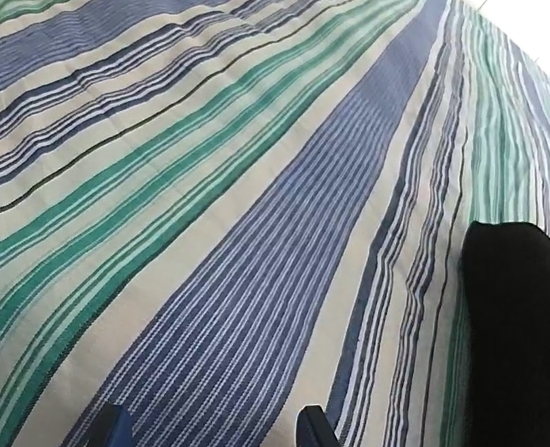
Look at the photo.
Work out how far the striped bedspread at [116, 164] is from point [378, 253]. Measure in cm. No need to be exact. 14 cm
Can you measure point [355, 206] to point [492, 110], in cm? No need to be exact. 41 cm
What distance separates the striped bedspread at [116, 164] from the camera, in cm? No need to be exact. 18 cm
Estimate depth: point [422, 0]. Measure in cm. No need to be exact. 83 cm
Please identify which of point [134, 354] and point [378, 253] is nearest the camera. point [134, 354]
